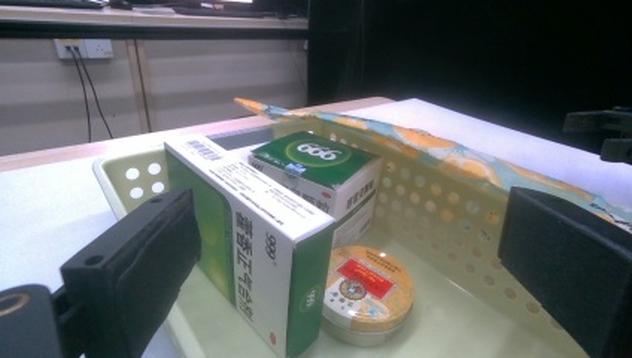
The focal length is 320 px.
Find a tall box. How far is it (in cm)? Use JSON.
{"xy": [245, 239], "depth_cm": 17.9}
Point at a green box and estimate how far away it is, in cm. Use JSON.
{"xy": [318, 169], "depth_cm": 24.2}
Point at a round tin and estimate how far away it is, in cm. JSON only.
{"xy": [368, 291], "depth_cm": 21.3}
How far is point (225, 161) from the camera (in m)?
0.206
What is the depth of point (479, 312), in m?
0.235
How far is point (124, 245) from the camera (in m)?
0.062
